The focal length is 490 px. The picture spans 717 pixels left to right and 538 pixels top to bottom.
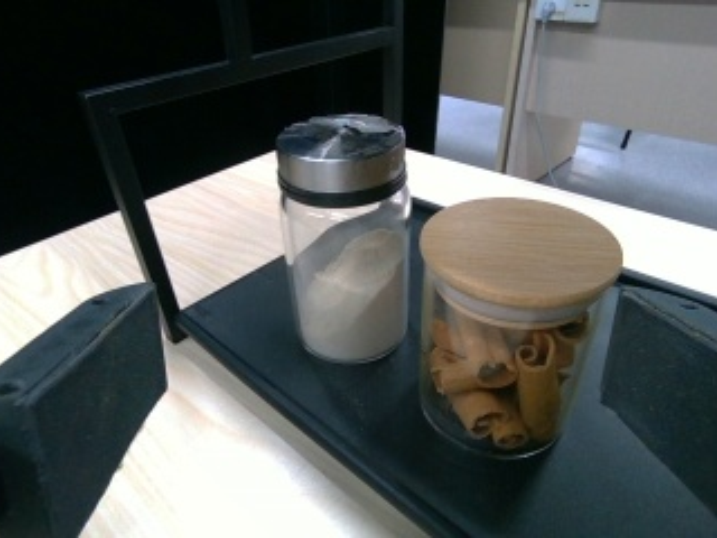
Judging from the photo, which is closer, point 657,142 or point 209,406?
point 209,406

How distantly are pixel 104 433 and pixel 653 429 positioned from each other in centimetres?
8.9

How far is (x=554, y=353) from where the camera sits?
15.9 centimetres

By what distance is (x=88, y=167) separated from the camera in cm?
68.6

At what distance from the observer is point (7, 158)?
603 millimetres

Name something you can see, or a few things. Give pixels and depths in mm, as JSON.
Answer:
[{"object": "cinnamon jar", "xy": [516, 323], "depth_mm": 151}, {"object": "powder jar", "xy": [343, 238], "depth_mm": 190}]

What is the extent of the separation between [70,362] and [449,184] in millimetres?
395

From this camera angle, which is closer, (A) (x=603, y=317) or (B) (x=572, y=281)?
(B) (x=572, y=281)

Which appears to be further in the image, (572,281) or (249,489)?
(249,489)

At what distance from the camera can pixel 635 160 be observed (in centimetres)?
197.2

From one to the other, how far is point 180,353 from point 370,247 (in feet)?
0.420

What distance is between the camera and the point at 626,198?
171.2 cm

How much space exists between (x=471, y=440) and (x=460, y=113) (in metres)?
2.422

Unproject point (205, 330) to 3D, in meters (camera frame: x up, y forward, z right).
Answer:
(-0.032, 0.246, -0.079)

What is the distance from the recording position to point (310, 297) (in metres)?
0.212

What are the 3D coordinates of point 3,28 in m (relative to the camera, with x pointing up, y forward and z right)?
(0.289, 0.561, -0.426)

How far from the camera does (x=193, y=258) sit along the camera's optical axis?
0.333m

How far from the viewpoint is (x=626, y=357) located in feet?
0.298
